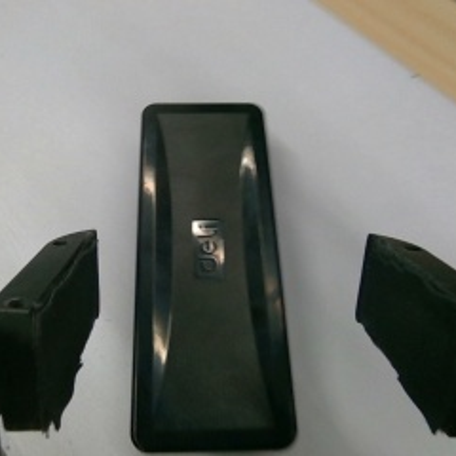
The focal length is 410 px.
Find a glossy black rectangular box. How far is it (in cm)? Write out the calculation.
Location: (211, 384)
Endpoints: (137, 277), (280, 277)
Size in pixels = 280 − 137 = 143 px
Actual size ≈ 4.7 cm
Distance = focal length × actual size / size in pixels = 410 × 4.7 / 143 = 13.5 cm
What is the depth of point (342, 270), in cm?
16.9
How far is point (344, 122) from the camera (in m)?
0.198
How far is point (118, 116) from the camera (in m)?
0.197
